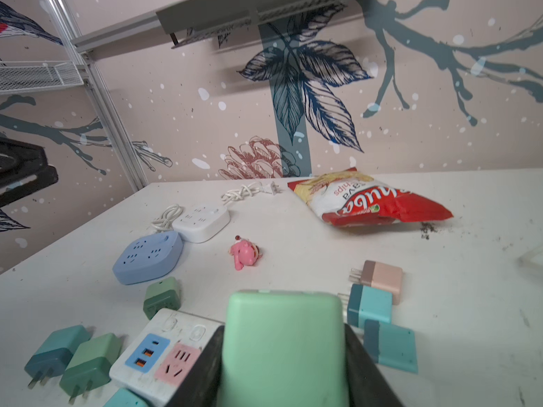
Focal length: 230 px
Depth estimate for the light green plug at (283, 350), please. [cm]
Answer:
Close to 7cm.
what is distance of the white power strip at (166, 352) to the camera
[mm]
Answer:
Looks like 255mm.
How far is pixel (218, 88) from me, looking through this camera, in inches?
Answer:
26in or so.
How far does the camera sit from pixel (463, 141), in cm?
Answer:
51cm from the camera.
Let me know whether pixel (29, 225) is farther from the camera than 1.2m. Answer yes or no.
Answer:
no
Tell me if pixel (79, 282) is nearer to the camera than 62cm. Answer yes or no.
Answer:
yes
